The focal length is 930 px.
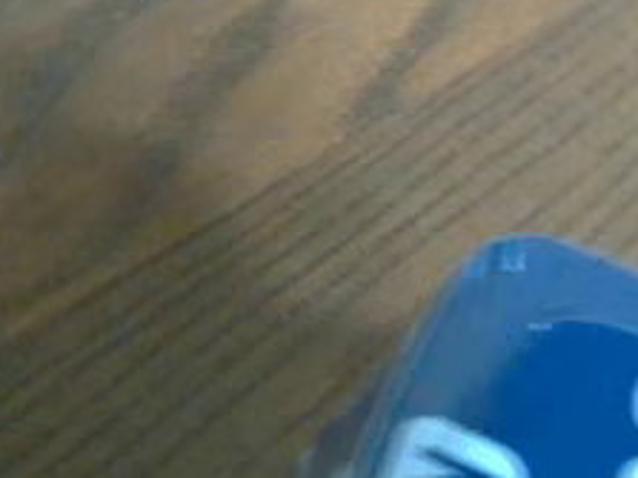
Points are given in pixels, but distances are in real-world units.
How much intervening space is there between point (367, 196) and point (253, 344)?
0.032 meters

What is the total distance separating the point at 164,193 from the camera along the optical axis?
139 millimetres

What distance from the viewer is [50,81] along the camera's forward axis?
0.473ft

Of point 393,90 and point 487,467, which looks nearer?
point 487,467

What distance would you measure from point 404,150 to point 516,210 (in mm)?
20

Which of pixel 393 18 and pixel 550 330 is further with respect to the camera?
pixel 393 18

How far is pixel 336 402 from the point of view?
12.9cm

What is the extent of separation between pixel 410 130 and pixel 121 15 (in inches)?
2.06

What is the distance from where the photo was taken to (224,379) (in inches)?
5.00

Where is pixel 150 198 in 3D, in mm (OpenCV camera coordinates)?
(-25, -6, 138)

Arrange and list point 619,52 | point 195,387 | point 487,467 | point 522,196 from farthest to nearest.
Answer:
point 619,52 → point 522,196 → point 195,387 → point 487,467

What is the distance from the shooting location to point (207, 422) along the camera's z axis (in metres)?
0.123

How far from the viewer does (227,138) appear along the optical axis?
0.146 meters

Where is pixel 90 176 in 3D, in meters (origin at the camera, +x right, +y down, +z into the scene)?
(-0.035, -0.010, 0.137)

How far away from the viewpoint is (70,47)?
0.148 metres

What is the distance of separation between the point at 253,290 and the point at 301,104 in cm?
3.5

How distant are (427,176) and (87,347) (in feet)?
0.198

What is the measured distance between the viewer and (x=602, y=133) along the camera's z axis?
0.533 feet

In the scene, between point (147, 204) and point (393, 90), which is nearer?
point (147, 204)

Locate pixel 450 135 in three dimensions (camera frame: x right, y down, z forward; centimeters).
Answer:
(2.1, -1.7, 15.5)

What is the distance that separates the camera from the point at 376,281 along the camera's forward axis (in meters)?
0.139

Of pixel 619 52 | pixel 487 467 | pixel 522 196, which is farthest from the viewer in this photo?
pixel 619 52

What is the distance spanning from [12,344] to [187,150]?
0.134 ft
